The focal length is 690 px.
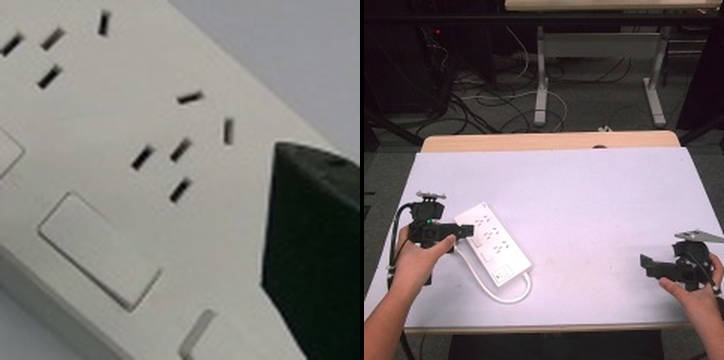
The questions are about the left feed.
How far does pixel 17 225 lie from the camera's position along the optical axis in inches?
6.17

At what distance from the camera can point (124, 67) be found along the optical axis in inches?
7.14

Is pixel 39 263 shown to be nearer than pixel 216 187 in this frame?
Yes

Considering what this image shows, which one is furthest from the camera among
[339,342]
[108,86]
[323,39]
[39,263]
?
[323,39]

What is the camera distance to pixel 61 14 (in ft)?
0.586

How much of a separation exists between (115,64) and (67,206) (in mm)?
42

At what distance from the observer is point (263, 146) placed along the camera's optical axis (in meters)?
0.191

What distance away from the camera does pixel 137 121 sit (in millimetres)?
178

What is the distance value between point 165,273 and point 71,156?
37 mm

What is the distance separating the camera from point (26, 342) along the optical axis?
17.3 centimetres

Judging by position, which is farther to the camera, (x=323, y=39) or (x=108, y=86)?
(x=323, y=39)

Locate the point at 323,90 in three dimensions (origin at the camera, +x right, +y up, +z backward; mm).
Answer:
(47, 30, -237)

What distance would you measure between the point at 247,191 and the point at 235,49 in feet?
0.208

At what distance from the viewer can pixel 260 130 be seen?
0.192 m

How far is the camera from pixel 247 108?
0.192 metres

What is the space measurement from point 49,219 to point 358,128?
0.122m

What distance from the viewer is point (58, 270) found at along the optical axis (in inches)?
6.20

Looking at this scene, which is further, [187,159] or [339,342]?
[187,159]

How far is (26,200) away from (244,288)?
0.194 feet

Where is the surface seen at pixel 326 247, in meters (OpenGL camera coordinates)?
(0.020, -0.009, -0.098)

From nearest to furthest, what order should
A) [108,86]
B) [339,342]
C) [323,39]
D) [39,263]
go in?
[339,342], [39,263], [108,86], [323,39]

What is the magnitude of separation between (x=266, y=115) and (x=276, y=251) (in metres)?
0.082

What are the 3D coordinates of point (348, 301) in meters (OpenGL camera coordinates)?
(0.022, -0.016, -0.093)
